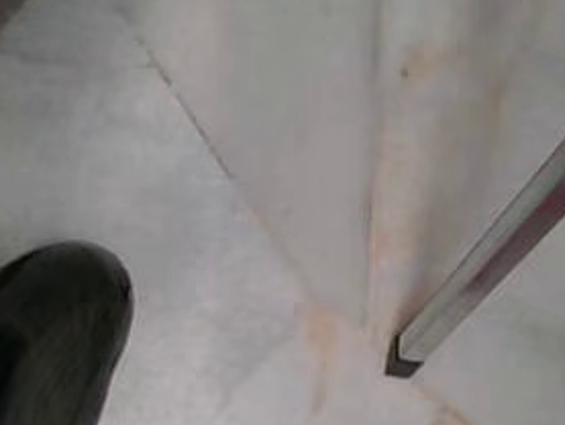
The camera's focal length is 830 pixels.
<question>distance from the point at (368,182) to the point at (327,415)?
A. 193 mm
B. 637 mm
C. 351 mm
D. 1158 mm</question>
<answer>A. 193 mm</answer>
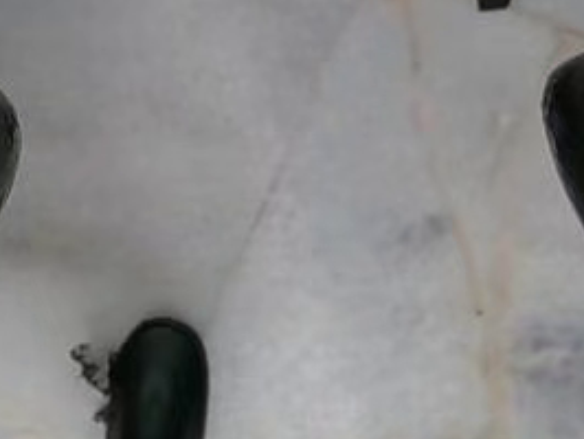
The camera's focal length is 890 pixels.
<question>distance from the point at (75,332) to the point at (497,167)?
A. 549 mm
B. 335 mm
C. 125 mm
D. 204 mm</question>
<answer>B. 335 mm</answer>
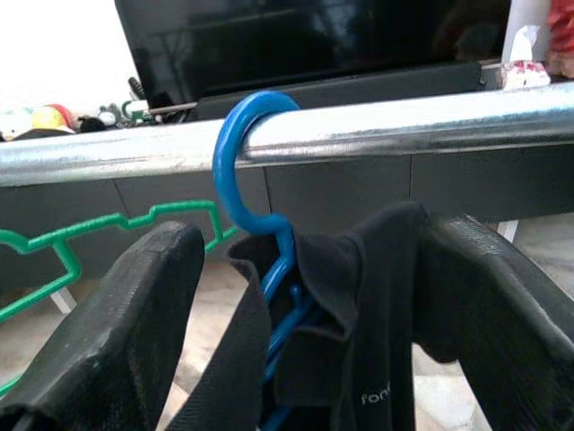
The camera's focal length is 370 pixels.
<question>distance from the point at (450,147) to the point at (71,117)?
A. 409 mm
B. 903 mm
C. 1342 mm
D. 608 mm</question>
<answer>C. 1342 mm</answer>
